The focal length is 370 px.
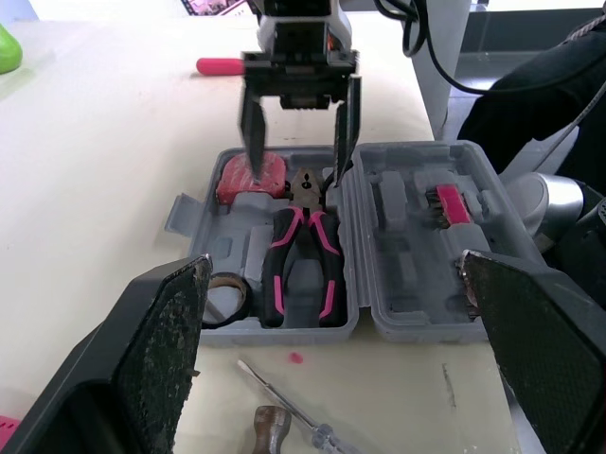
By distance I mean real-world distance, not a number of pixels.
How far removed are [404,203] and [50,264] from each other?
0.296 metres

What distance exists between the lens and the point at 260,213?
0.313m

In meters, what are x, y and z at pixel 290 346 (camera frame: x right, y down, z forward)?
(-0.010, 0.078, 0.239)

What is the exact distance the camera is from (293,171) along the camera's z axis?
13.98 inches

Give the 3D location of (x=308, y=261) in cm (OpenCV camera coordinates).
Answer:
(0.2, 2.7, 27.1)

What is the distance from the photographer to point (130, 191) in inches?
14.58

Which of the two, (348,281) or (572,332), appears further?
(348,281)

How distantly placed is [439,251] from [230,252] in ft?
0.510

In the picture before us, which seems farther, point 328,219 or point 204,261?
point 328,219

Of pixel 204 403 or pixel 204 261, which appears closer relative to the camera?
pixel 204 261

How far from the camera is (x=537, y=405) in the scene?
7.3 cm

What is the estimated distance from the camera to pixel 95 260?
31.0 cm

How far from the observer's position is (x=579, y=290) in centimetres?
7.0

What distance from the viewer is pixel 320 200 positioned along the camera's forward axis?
1.018 feet

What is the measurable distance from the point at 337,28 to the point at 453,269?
177 mm

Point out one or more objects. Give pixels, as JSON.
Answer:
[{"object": "red tape measure", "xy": [251, 178]}]

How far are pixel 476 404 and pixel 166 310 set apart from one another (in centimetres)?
20.3

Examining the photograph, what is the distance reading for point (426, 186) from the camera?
312mm
